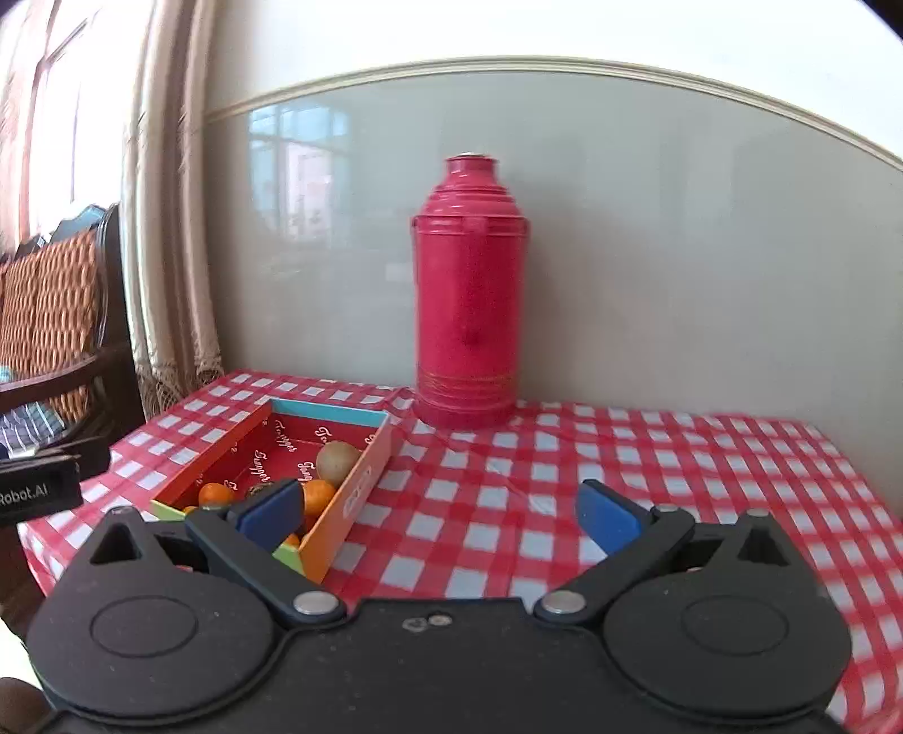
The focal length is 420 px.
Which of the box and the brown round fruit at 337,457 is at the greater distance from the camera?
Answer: The box
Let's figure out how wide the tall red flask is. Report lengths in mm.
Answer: Approx. 135 millimetres
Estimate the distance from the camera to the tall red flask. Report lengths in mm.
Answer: Approx. 461 millimetres
